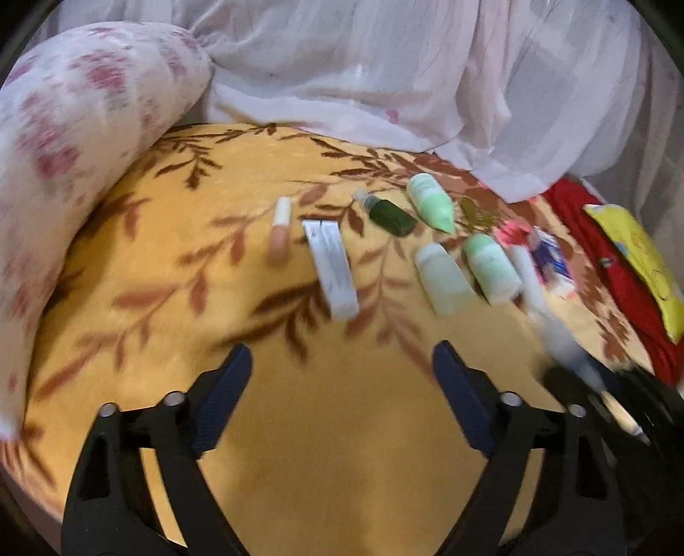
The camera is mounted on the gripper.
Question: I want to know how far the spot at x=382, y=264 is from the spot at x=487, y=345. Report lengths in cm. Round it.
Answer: Just about 13 centimeters.

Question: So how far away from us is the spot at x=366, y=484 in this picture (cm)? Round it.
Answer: Looks like 11 centimeters.

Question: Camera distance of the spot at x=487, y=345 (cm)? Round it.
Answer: About 22 centimeters.

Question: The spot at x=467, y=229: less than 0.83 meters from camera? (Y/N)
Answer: Y

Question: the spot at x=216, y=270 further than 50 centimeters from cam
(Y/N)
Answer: N

